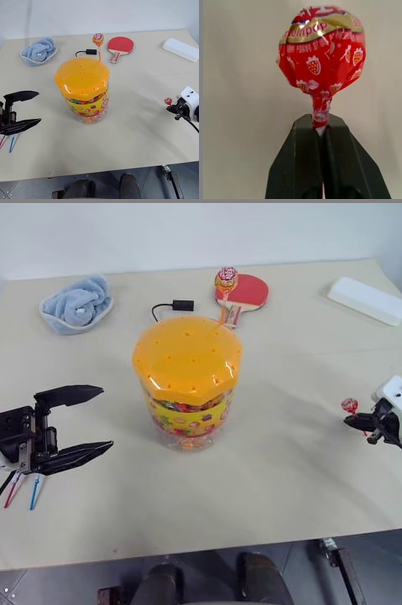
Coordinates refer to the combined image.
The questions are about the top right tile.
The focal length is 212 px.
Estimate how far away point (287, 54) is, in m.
0.07
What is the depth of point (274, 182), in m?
0.06
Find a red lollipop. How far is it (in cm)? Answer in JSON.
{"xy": [322, 49], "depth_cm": 6.6}
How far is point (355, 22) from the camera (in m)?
0.07
